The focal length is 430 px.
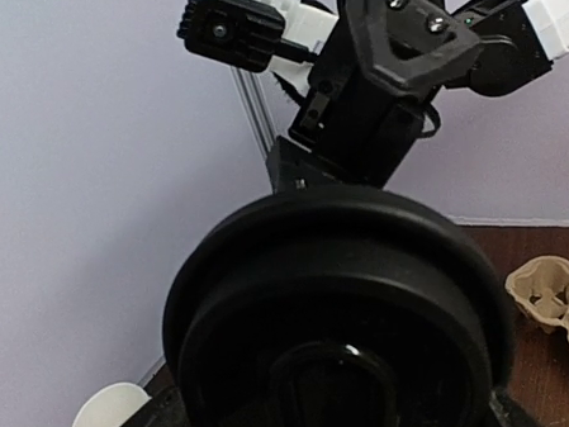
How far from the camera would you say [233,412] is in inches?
3.70

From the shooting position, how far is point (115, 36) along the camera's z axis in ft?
1.905

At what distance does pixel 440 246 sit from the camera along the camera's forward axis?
8.2 cm

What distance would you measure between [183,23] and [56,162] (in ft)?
1.396

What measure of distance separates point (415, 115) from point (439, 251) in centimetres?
13.1

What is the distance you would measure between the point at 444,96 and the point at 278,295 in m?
0.644

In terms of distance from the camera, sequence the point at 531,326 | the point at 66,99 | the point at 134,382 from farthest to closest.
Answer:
the point at 134,382 → the point at 66,99 → the point at 531,326

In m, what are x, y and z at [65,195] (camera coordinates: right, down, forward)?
(-0.301, -0.021, 0.535)

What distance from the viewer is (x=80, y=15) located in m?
0.527

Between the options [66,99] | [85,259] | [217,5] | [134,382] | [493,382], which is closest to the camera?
[493,382]

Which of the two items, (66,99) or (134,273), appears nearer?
(66,99)

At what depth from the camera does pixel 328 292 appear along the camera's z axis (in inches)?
3.03

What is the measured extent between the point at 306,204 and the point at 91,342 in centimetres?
59.0

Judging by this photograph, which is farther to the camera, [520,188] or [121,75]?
[520,188]

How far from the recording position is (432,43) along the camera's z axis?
0.506 feet

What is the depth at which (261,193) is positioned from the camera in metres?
0.876

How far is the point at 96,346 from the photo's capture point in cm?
57.1

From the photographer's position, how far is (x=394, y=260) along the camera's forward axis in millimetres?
79

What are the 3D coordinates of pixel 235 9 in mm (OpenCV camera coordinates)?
(-25, -95, 183)

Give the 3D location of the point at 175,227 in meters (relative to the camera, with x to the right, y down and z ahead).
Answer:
(-0.181, 0.024, 0.694)

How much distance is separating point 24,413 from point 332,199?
0.596m

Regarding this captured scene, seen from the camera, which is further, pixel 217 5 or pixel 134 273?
pixel 134 273
